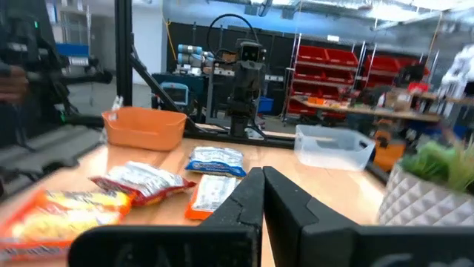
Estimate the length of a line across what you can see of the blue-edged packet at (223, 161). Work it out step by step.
True span ≈ 11.7 cm
Opposite edges: (190, 158), (242, 163)
Span in the image = √((242 − 190)² + (163 − 158)²) = 52 px
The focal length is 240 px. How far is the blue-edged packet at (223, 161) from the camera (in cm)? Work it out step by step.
Depth = focal length × true span ÷ span in the image = 240 × 11.7 ÷ 52 = 54.0 cm
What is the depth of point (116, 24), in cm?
65.2
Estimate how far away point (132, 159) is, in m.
0.561
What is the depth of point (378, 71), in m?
4.140
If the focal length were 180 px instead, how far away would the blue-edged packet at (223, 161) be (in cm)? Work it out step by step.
Depth = focal length × true span ÷ span in the image = 180 × 11.7 ÷ 52 = 40.5 cm
